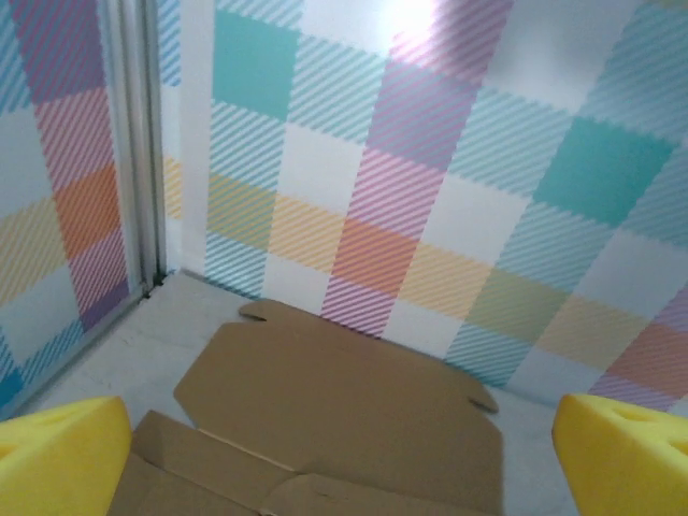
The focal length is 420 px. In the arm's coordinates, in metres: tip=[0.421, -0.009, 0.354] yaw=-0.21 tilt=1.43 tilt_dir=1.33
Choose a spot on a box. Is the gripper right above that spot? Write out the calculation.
Box: pixel (320, 418)
Going straight down, the gripper lands: below the image
Offset right in the image ≈ 0.057 m
Offset up in the image ≈ 0.223 m
Image right, in the arm's axes = (cos(yaw), sin(yaw)) = (cos(-0.21), sin(-0.21)) = (0.978, -0.208)
Image up, in the arm's axes = (-sin(yaw), cos(yaw)) = (0.208, 0.978)
Move = offset right * image right + offset up * image up = 0.057 * (0.978, -0.208) + 0.223 * (0.208, 0.978) = (0.102, 0.206) m
New position = tip + move = (0.421, -0.009) + (0.102, 0.206) = (0.523, 0.197) m
Distance to move = sqrt(0.102^2 + 0.206^2) = 0.230 m
Lined up (within 0.02 m)? 0.230 >= 0.02, so no
